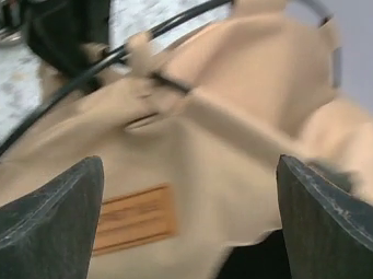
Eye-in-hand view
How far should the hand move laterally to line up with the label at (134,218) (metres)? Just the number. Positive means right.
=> -0.03
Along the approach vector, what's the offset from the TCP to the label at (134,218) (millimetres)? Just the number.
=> 27
